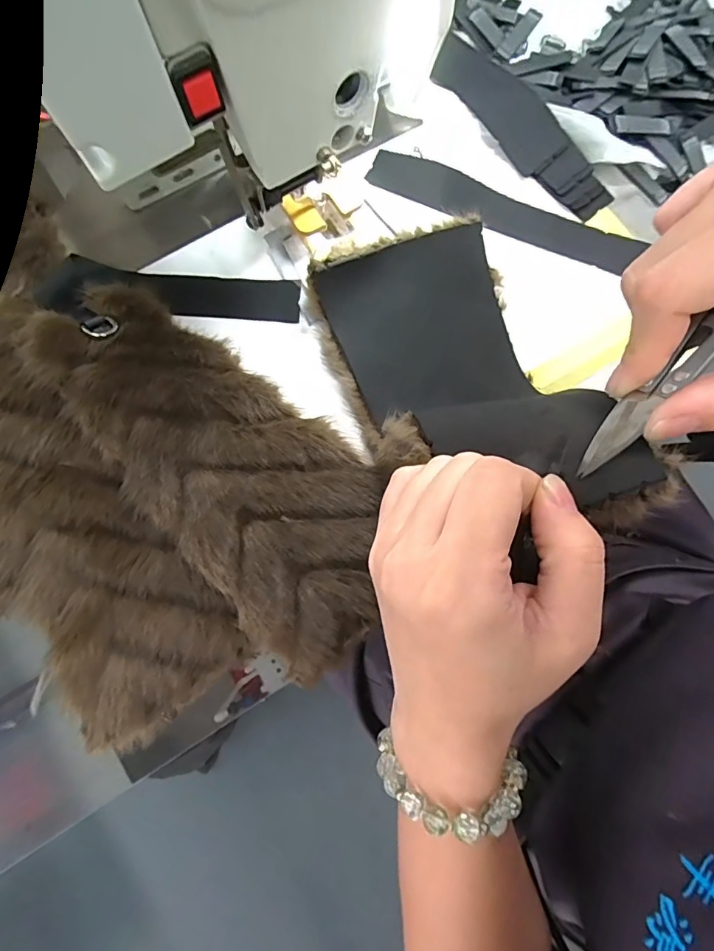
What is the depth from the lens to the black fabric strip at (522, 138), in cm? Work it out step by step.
Edges: (443, 43), (600, 209)
True size across the view ≈ 16.4 cm
Apparent size = √((600 − 443)² + (209 − 43)²) = 228 px
Focal length ≈ 460 px
Depth = focal length × true size ÷ apparent size = 460 × 16.4 ÷ 228 = 33.1 cm
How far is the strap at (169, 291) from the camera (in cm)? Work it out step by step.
Edges: (46, 281), (300, 311)
True size across the view ≈ 16.6 cm
Apparent size = √((300 − 46)² + (311 − 281)²) = 256 px
Depth = focal length × true size ÷ apparent size = 460 × 16.6 ÷ 256 = 29.8 cm
